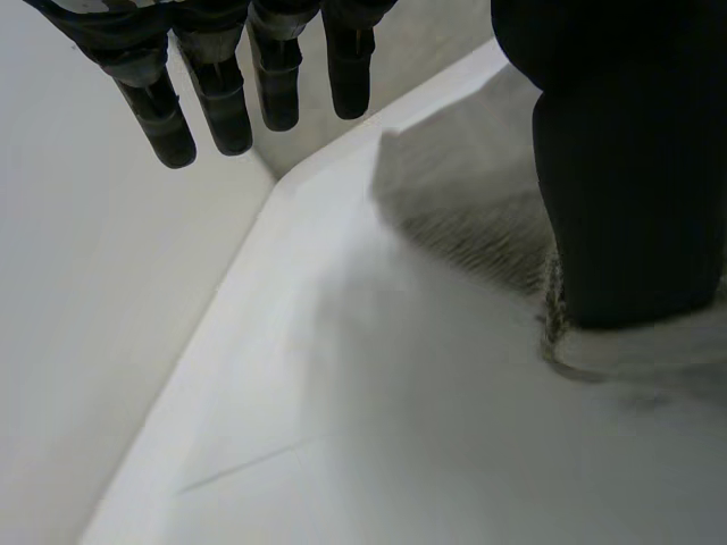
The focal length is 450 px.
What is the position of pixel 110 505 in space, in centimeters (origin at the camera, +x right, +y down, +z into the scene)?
(-12.9, 11.7, 22.5)

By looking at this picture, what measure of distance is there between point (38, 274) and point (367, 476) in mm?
248

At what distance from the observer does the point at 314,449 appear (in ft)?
0.534

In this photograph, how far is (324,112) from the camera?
2.068 feet

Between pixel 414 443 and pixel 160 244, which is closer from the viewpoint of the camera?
pixel 414 443

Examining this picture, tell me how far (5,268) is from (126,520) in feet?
0.527

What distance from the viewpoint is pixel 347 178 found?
16.90 inches

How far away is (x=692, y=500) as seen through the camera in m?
0.087

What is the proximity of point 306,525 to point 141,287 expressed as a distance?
10.21 inches

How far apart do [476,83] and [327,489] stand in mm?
416

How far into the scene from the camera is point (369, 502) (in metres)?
0.131

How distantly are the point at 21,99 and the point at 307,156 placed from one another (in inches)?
14.98

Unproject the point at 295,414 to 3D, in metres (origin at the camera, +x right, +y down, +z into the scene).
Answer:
(-0.029, 0.058, 0.186)

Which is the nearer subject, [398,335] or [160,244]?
[398,335]

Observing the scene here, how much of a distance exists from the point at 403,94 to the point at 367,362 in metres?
0.517

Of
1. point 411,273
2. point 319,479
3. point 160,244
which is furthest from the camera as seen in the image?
point 160,244

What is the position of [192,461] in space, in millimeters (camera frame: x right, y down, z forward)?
(-80, 86, 207)

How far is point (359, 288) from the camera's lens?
0.238 meters

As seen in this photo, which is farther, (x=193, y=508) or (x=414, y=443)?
(x=193, y=508)

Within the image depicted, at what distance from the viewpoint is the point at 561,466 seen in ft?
0.349

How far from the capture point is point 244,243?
1.596ft

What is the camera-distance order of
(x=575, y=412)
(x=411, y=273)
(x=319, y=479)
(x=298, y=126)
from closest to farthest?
(x=575, y=412) < (x=319, y=479) < (x=411, y=273) < (x=298, y=126)

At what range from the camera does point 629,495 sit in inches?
3.69
